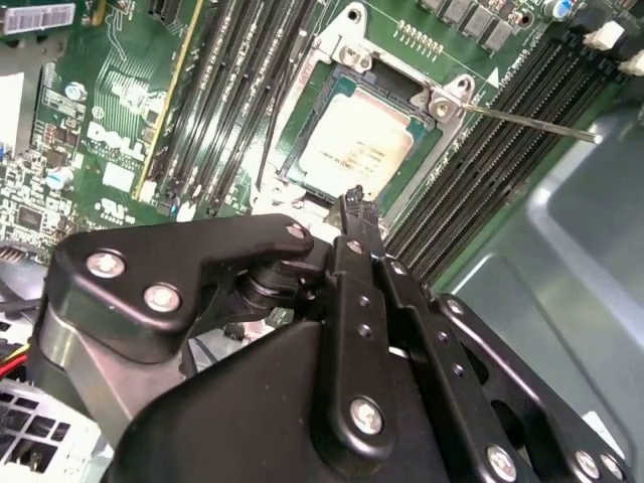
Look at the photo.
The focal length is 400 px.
true width of the cpu at (x=357, y=151) - 0.04 metres
the cpu at (x=357, y=151) camera depth - 0.18 metres
the thin locking lever at (x=523, y=121) observed depth - 0.13 metres
